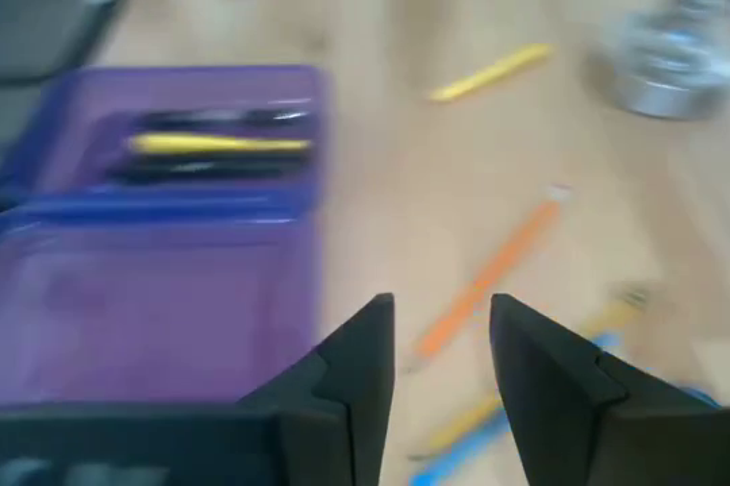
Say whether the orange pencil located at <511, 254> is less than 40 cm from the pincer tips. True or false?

True.

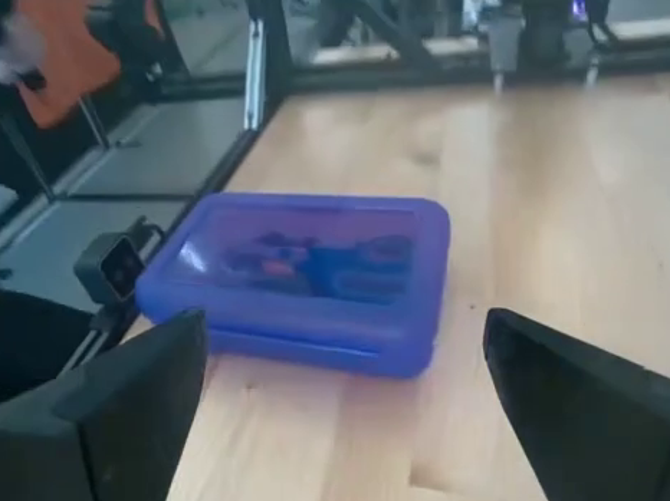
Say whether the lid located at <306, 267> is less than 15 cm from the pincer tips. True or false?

False.

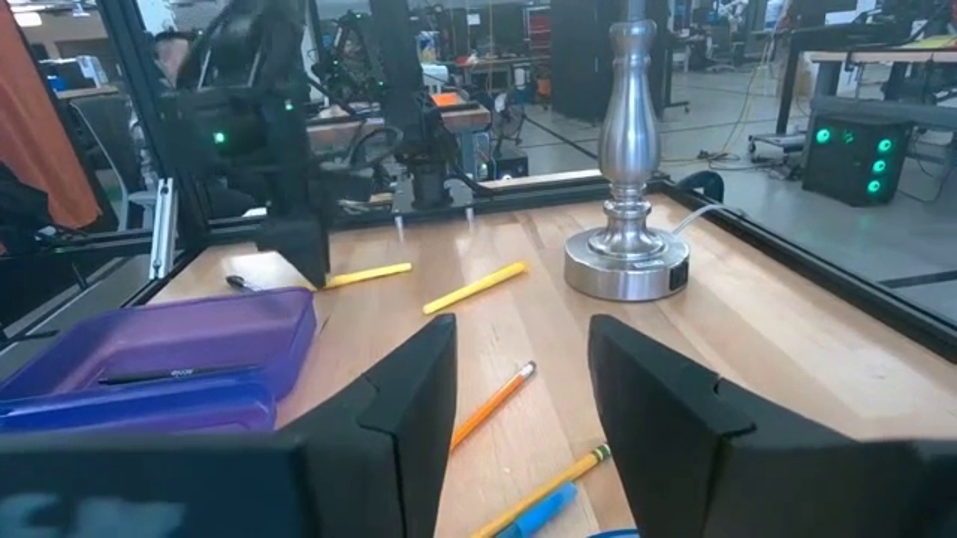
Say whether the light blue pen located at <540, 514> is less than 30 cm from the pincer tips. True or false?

True.

